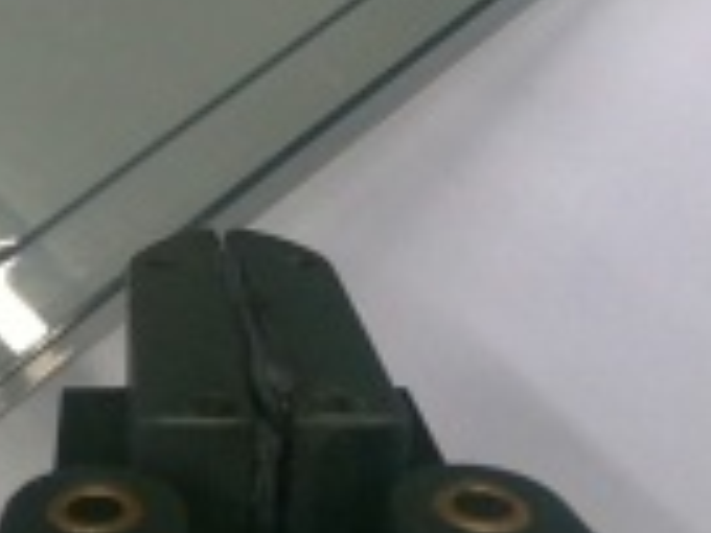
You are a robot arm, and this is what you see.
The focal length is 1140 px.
From the camera's viewpoint, the farther of the point at <232, 279> and the point at <117, 211> is the point at <117, 211>.
Taking depth into account, the point at <33, 13> and the point at <117, 211> are 0.03 m apart.
The segment joining the point at <232, 279> and the point at <399, 310> has a length of 0.05 m.
Straight-line distance, the point at <551, 44> to the point at <677, 258>: 0.03 m.
The depth of the point at <551, 44> is 0.16 m.
The distance from the camera to the point at <677, 258> is 0.15 m.
From the viewpoint of this photo, the point at <399, 310> is 0.14 m away.
The point at <488, 122> appears at a camera distance of 0.15 m.
